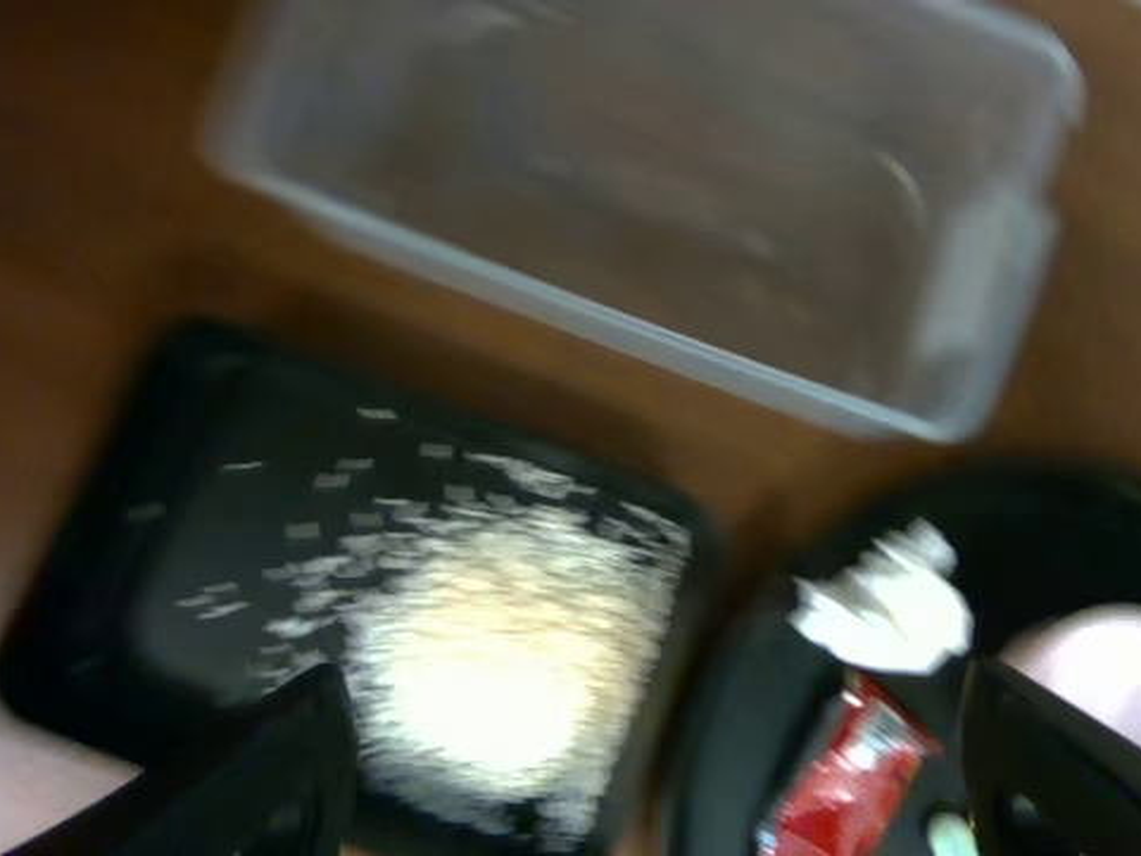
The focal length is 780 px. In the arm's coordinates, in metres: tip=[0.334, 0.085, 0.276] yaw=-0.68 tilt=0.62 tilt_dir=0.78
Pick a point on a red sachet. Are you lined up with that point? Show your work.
Red sachet: pixel (833, 816)
Going straight down, the gripper lands at: (613, 595)
Error right in the image: about 0.103 m
Error up in the image: about -0.102 m
Image right, in the arm's axes = (cos(yaw), sin(yaw)) = (cos(-0.68), sin(-0.68)) = (0.778, -0.629)
Image up, in the arm's axes = (-sin(yaw), cos(yaw)) = (0.629, 0.778)
Move = error right * image right + error up * image up = 0.103 * (0.778, -0.629) + (-0.102) * (0.629, 0.778) = (0.016, -0.144) m
Target = tip + move = (0.334, 0.085) + (0.016, -0.144) = (0.350, -0.059) m
Length of the move = sqrt(0.016^2 + (-0.144)^2) = 0.145 m
Lined up (within 0.02 m)? 0.145 >= 0.02, so no
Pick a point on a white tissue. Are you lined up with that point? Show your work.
White tissue: pixel (885, 617)
Going straight down, the gripper lands at: (613, 595)
Error right in the image: about 0.121 m
Error up in the image: about -0.009 m
Image right, in the arm's axes = (cos(yaw), sin(yaw)) = (cos(-0.68), sin(-0.68)) = (0.778, -0.629)
Image up, in the arm's axes = (-sin(yaw), cos(yaw)) = (0.629, 0.778)
Move = error right * image right + error up * image up = 0.121 * (0.778, -0.629) + (-0.009) * (0.629, 0.778) = (0.088, -0.083) m
Target = tip + move = (0.334, 0.085) + (0.088, -0.083) = (0.422, 0.002) m
Length of the move = sqrt(0.088^2 + (-0.083)^2) = 0.121 m
Lined up (within 0.02 m)? 0.121 >= 0.02, so no
